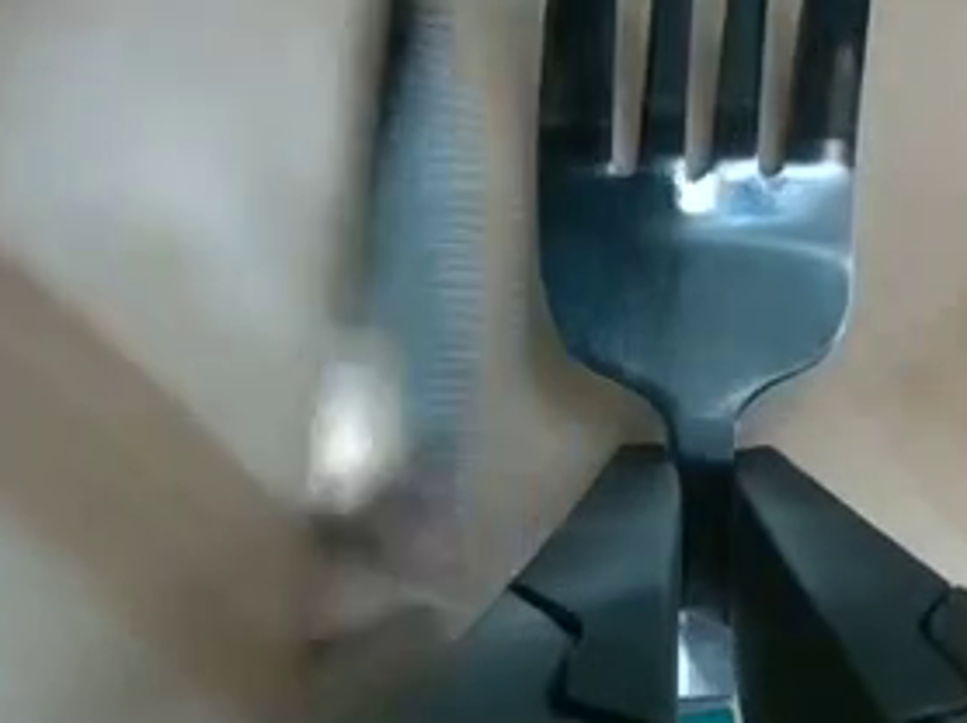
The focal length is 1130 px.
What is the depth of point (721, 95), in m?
0.102
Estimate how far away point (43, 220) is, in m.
0.100
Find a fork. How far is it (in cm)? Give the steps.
Position in the image: (697, 238)
Edges: (539, 134), (855, 158)
Size in the image = √((855 − 539)² + (158 − 134)²) = 317 px
Physical size ≈ 2.9 cm
Distance from the camera = focal length × physical size ÷ size in the image = 1130 × 2.9 ÷ 317 = 10.3 cm
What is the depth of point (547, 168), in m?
0.101
